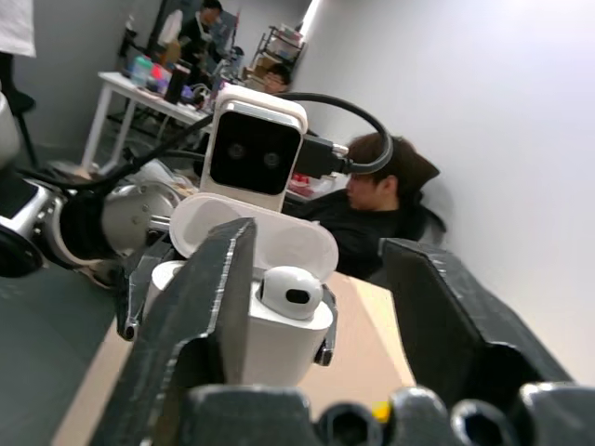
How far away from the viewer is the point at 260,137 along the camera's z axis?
6.81 inches

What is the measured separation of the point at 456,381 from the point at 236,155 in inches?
5.48

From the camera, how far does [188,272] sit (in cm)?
6.8

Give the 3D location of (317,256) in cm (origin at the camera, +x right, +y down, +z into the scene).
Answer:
(1.0, 1.3, 13.8)

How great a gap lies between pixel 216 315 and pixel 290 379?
79 mm

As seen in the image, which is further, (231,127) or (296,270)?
(231,127)

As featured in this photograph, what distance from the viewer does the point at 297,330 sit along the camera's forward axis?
111 millimetres

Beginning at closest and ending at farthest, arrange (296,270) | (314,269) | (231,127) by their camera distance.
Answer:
(296,270)
(314,269)
(231,127)

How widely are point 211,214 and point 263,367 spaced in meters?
0.065

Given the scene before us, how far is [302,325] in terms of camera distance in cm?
11.2

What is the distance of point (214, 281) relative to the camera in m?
0.065

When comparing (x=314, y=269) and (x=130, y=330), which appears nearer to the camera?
(x=130, y=330)

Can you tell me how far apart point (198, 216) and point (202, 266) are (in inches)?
3.40

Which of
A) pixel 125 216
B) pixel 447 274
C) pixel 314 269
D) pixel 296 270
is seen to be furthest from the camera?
pixel 125 216

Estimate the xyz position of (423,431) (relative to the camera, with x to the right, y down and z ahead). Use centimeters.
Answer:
(1.6, 2.6, 4.4)

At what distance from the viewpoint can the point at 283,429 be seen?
0.041 meters

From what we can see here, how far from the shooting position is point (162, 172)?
25.4cm

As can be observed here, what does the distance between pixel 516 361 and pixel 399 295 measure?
34 millimetres

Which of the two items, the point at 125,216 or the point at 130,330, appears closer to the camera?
the point at 130,330

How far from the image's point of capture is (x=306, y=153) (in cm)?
19.3

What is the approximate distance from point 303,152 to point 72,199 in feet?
0.659

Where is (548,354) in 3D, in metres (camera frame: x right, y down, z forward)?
(0.041, 0.021, 0.057)

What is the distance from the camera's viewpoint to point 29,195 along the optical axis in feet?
0.922
